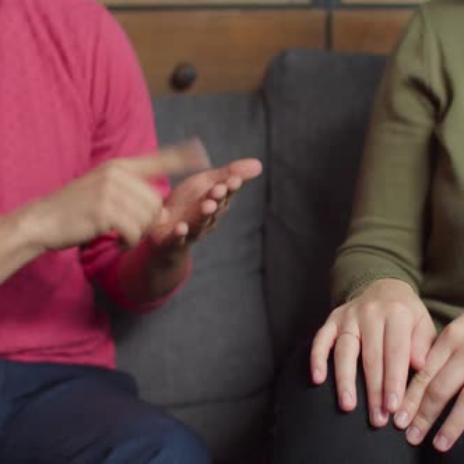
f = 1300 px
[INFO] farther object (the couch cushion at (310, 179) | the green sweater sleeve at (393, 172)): couch cushion
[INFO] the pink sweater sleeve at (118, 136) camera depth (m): 1.58
